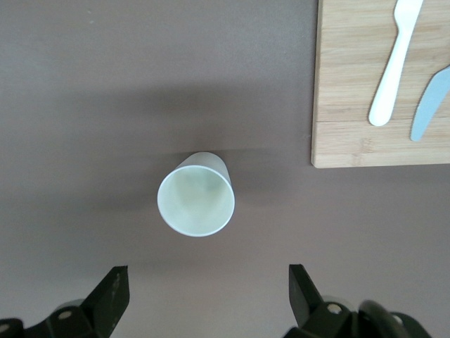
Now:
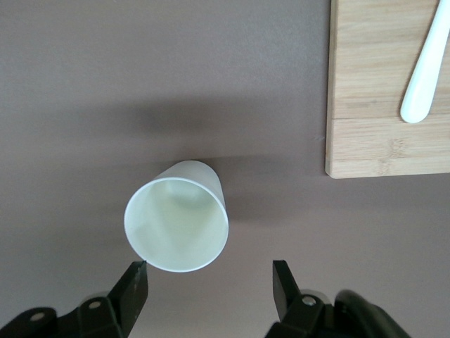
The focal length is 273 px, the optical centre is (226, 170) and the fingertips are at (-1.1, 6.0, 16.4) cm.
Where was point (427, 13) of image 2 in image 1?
[389, 42]
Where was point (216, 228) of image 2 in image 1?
[225, 204]
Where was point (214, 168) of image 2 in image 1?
[223, 158]
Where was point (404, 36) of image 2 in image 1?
[372, 59]
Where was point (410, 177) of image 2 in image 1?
[376, 167]
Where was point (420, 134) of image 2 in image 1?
[384, 135]
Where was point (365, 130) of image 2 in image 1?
[342, 131]
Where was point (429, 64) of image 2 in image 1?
[390, 80]
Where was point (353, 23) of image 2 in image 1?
[333, 48]
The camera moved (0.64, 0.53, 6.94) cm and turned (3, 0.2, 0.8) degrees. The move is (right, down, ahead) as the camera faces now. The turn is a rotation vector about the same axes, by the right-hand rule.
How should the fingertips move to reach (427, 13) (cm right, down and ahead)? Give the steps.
Same point in image 1: (389, 42)
Lens distortion: small
Corrected for the turn = (389, 42) rotated by (-3, -0.2, -0.8) degrees = (382, 57)
Disparity in x = 382 - 427 = -45 px
Pixels from centre = 382 - 226 = 156 px
Depth = (focal length × move right - pixels from centre × move ahead) / disparity = (273 × 0.64 - 156 × 6.94) / (-45) = (174.72 - 1082.64) / (-45) = -907.92 / (-45) = 20.2 cm
Right of the camera ≈ 15.1 cm
Down from the camera ≈ -11.8 cm
Offset = (right, down, depth) - fingertips = (15.1, -11.8, 20.2) - (-1.1, 6.0, 16.4) = (16.2, -17.8, 3.8) cm
If I closed now, would that point be between the fingertips? no
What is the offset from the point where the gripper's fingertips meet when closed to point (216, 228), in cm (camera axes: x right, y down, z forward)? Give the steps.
Same point in image 1: (225, 204)
Lens distortion: small
Corrected for the turn = (225, 204) rotated by (-3, -0.2, -0.8) degrees = (225, 219)
Disparity in x = 225 - 216 = 9 px, too small to triangulate
Depth by eye ≈ 22.5 cm
Right of the camera = (x - centre x) × depth / focal length = (216 - 226) × 22.5 / 273 = -0.8 cm
Down from the camera = (y - centre y) × depth / focal length = (228 - 170) × 22.5 / 273 = 4.8 cm
Offset = (right, down, depth) - fingertips = (-0.8, 4.8, 22.5) - (-1.1, 6.0, 16.4) = (0.3, -1.2, 6.1) cm
If I closed now, would that point be between the fingertips? no
